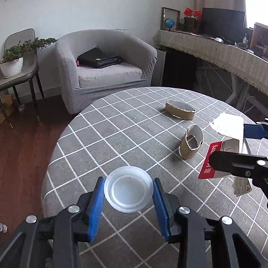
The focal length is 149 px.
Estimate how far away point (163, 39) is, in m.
1.255
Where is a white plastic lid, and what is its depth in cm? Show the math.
Location: (129, 192)
Edges: (125, 165), (132, 212)
Size in pixels = sqrt((132 - 125)**2 + (212 - 165)**2) = 48 px
Real size ~ 4.0 cm
Distance = focal length * real size / size in pixels = 149 * 4.0 / 48 = 12.4 cm
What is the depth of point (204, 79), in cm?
141.3
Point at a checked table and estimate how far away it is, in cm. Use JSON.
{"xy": [129, 134], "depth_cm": 23.4}
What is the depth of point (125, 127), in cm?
24.6
